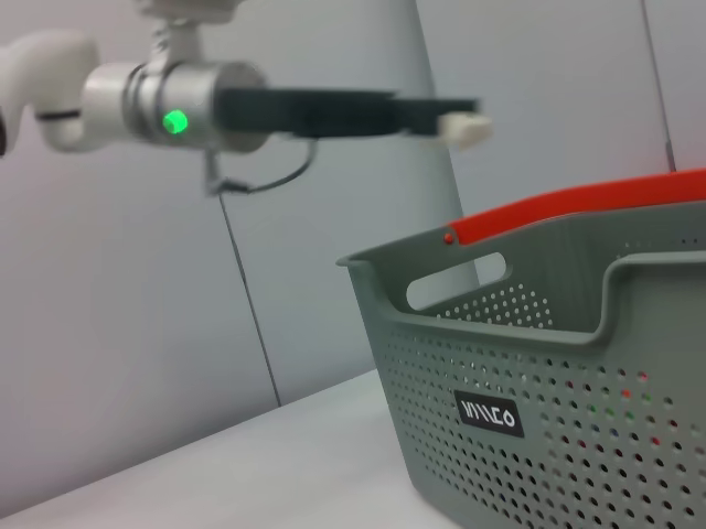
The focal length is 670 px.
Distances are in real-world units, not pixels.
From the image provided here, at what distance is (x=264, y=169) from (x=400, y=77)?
244mm

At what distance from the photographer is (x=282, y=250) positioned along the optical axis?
90.0cm

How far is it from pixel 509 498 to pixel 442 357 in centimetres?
9.1

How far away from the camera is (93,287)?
31.70 inches

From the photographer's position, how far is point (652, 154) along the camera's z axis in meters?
0.634

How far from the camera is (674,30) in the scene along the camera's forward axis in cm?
57.3

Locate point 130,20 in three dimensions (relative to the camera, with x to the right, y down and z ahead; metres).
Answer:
(-0.275, -0.296, 0.811)

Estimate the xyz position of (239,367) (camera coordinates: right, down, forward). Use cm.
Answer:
(-15.8, 13.3, 88.0)

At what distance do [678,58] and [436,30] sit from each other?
392 millimetres

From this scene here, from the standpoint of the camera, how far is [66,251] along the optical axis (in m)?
0.793

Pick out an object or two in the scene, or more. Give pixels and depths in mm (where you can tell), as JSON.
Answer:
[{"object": "bin", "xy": [553, 364], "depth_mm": 333}, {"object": "teacup", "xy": [466, 130]}]

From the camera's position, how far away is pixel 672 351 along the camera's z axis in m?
0.276

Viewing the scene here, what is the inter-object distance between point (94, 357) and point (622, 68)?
0.663 metres

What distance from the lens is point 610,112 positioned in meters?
0.671

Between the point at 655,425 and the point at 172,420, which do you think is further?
the point at 172,420

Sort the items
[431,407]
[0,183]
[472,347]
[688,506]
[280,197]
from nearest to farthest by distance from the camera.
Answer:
[688,506]
[472,347]
[431,407]
[0,183]
[280,197]

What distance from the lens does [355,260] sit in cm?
49.6

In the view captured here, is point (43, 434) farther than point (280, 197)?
No
